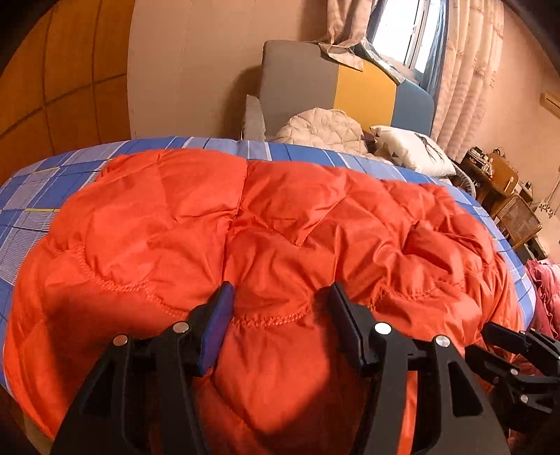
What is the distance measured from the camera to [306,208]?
0.155 metres

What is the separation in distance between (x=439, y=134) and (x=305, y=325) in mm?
1783

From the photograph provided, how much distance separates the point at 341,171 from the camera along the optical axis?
0.199 m

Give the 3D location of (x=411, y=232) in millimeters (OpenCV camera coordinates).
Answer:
(116, -1, 165)

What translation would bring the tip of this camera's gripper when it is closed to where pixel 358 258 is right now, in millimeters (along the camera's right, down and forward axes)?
(52, -19, 4)

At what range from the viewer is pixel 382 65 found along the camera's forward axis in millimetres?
851

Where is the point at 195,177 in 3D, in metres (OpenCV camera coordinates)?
(-0.068, -0.046, 0.161)

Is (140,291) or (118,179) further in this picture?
(118,179)

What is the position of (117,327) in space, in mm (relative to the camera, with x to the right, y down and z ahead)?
(-87, 50, 83)

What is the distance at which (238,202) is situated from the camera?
0.165 metres

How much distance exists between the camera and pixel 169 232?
0.127 meters

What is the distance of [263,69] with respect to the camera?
822 millimetres

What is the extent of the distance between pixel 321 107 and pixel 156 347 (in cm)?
114.6

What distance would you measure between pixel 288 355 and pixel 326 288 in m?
0.046

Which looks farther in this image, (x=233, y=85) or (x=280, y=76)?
(x=233, y=85)

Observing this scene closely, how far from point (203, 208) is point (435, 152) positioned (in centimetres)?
116.4

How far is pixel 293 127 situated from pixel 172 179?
0.719m

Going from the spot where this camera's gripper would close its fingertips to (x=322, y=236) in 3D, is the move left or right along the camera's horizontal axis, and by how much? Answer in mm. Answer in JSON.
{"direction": "right", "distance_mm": 29}

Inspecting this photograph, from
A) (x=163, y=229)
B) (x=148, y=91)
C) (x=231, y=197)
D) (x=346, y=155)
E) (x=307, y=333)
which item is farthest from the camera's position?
(x=148, y=91)

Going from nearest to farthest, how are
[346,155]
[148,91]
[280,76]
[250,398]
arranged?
[250,398]
[346,155]
[280,76]
[148,91]

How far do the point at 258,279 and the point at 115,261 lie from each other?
0.090 meters

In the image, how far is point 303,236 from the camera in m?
0.143

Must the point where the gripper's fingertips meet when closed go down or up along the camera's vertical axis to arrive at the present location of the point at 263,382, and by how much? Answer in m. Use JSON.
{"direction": "down", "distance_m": 0.030}

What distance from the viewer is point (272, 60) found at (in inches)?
31.32

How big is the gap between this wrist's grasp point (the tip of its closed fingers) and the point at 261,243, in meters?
0.032

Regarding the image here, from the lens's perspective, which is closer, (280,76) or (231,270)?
(231,270)

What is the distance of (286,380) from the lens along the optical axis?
80 millimetres
